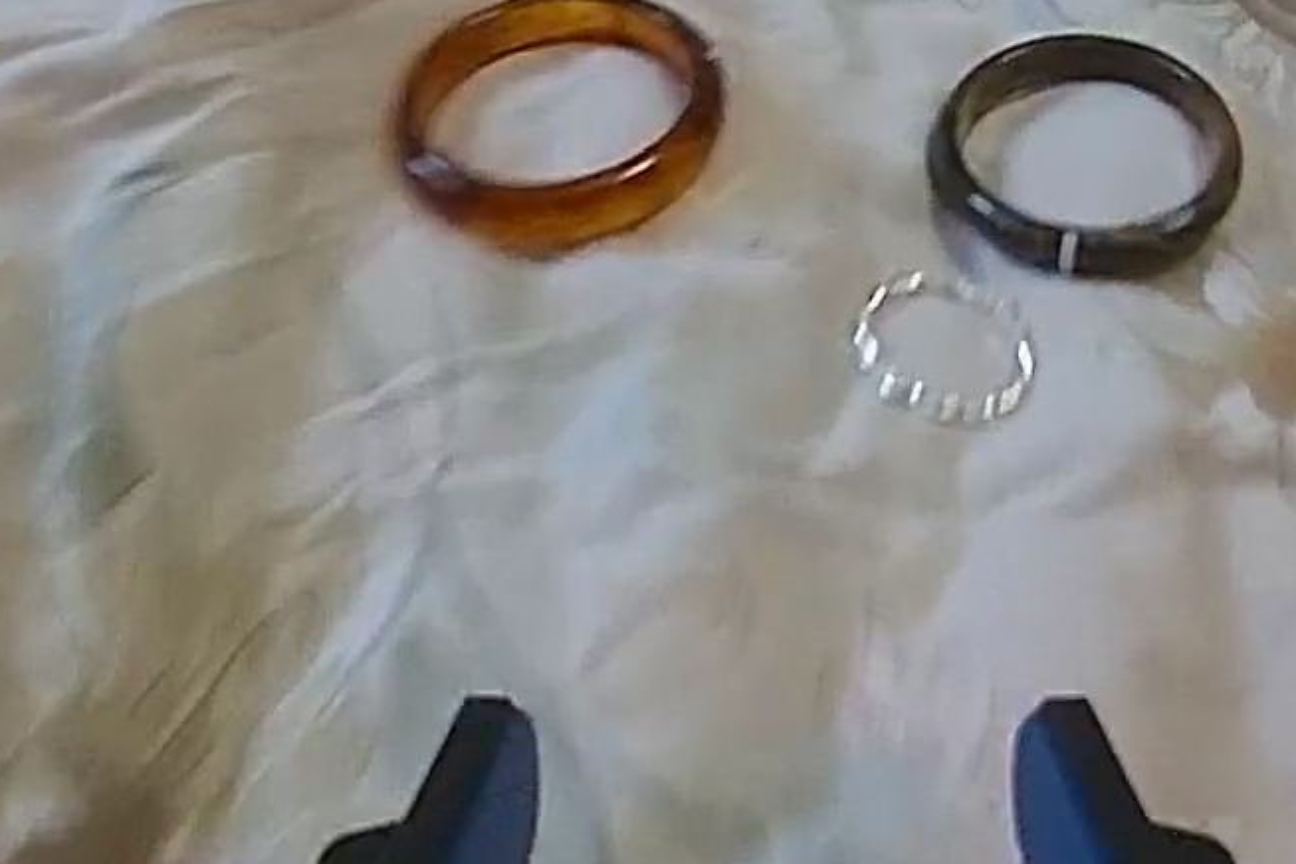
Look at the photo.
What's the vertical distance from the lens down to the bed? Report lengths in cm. It's 19.1 centimeters up.
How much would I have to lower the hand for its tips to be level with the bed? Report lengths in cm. The drop is 6.5 centimeters.
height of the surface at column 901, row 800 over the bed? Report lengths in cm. It's 0.0 centimeters up.
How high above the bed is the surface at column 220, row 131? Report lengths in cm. Its height is 1.8 centimeters.
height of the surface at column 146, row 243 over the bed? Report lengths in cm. Its height is 1.6 centimeters.
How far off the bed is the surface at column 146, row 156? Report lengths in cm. Its height is 1.9 centimeters.
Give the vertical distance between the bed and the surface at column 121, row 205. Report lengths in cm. It's 1.8 centimeters up.
